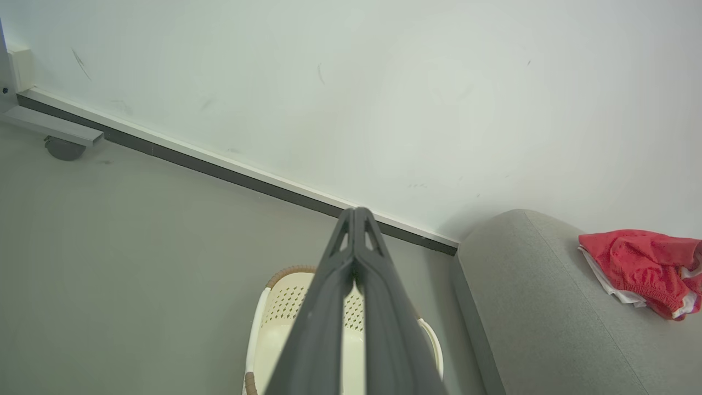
Prompt: Find a laundry basket. Give the pixel, then the depth in meters. If something is missing from the image, reply n/a.
Response: (282,304), 0.473 meters

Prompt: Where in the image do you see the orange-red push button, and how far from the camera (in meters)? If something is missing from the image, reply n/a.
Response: n/a

Prompt: How far away from the viewer does the spot at (74,198) sit? Give it in meters.
Response: 0.483 meters.

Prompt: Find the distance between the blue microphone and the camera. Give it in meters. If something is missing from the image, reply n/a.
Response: n/a

